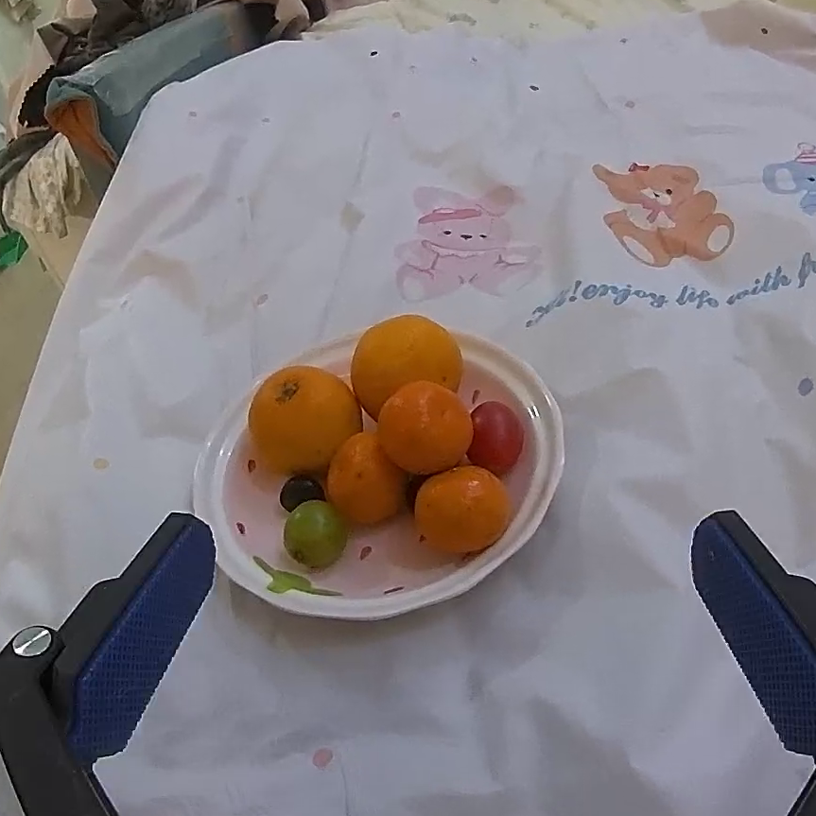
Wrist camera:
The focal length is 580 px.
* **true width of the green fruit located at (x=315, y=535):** 1.3 in
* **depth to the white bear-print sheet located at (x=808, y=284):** 13.0 in
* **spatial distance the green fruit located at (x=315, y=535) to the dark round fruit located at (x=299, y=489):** 1.5 in
